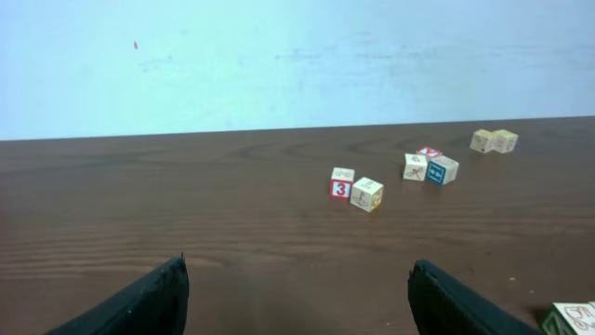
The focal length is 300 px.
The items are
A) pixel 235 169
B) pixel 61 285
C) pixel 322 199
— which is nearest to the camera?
pixel 61 285

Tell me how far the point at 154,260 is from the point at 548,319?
37.0 cm

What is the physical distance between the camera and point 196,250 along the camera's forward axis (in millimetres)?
333

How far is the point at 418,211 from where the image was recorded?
391 mm

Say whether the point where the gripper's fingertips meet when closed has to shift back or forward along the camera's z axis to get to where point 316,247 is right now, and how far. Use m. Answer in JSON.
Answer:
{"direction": "forward", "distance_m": 0.241}

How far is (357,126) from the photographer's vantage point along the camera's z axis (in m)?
0.633

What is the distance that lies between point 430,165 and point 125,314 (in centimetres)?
44.8

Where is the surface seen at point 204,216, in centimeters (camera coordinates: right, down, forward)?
(-12.2, 6.2, 38.5)

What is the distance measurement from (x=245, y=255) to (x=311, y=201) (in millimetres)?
123

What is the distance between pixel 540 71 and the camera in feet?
2.040

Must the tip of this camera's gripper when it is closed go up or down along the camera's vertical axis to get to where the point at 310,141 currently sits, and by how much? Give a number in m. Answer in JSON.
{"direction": "up", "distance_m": 0.083}

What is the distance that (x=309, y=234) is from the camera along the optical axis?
1.165 feet

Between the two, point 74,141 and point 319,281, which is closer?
point 319,281

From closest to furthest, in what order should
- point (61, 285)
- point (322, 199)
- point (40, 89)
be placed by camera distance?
point (61, 285) < point (322, 199) < point (40, 89)

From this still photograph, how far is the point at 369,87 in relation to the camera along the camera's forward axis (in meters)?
0.596

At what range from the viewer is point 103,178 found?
46.1 cm

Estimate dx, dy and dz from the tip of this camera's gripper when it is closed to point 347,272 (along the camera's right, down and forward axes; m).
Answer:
(0.049, 0.072, 0.212)

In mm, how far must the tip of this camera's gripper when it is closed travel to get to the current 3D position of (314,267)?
228

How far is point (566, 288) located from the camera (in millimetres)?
289

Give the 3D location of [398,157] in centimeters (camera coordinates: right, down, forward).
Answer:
(16.8, -1.8, 51.6)

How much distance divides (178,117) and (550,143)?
71.1 centimetres

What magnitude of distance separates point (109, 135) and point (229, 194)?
0.331m

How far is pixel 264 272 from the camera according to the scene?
1.009ft

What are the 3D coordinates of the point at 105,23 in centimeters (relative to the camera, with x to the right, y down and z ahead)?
(-32.0, -23.7, 49.2)

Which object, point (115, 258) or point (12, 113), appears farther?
point (12, 113)

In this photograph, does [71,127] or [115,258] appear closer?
[115,258]

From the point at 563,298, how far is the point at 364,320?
0.192 metres
